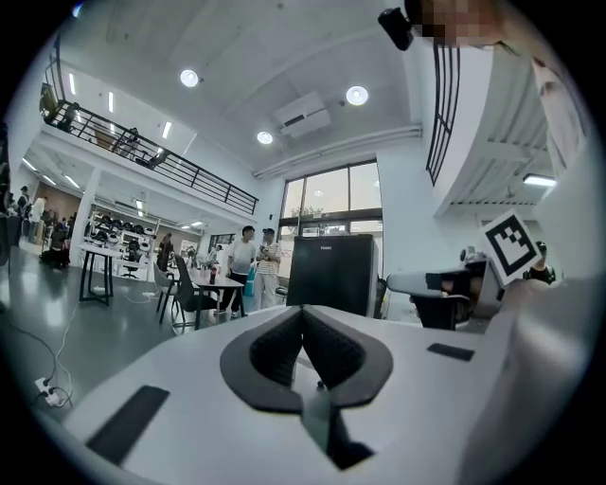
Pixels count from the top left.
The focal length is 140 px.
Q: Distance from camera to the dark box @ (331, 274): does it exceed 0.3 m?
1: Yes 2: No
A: 1
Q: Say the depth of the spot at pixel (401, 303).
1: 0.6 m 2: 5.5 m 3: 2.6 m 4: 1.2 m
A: 3
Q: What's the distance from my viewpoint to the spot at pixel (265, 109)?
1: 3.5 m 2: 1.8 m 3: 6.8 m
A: 1
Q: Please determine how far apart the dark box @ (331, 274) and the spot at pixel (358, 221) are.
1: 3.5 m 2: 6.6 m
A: 1
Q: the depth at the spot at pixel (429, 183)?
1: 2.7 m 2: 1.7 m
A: 1
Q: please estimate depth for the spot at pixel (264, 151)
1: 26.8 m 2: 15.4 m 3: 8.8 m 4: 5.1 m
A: 4
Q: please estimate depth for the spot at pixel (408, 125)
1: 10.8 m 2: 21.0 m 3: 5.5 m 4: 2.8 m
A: 4
